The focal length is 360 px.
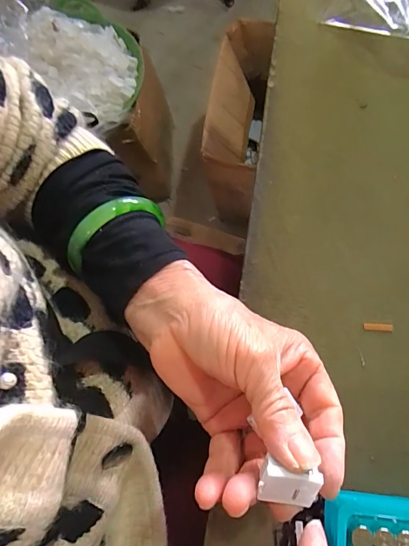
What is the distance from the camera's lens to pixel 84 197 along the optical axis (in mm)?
268

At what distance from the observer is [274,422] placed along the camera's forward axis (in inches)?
6.57

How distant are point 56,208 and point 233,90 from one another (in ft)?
2.510

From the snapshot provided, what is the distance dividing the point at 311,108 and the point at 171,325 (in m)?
0.241

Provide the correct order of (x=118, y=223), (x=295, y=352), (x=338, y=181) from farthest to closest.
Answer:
(x=338, y=181) > (x=118, y=223) > (x=295, y=352)

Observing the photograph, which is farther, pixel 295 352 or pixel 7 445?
pixel 295 352

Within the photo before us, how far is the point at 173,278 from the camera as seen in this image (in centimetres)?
22.4

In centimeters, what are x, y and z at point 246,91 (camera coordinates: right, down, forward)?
(11.9, -47.2, 92.6)

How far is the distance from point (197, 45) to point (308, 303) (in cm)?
130.8

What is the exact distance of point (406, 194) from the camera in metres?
0.279

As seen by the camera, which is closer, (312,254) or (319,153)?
(312,254)

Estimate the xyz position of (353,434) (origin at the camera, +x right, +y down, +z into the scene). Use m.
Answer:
(0.103, 0.110, 0.234)

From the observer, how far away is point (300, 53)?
33.4cm

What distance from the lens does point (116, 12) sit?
4.628ft

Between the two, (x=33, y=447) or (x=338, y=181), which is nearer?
(x=33, y=447)

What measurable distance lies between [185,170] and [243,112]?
31.1 centimetres

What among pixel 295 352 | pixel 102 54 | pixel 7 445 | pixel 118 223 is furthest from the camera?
pixel 102 54

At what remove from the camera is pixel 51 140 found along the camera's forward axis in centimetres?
28.1

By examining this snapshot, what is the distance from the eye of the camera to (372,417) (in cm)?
23.5

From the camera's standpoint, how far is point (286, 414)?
170 millimetres

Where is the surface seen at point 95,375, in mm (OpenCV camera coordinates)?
(-73, 73, 274)

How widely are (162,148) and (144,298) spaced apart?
95.3 centimetres

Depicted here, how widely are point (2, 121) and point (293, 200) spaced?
20.6 centimetres
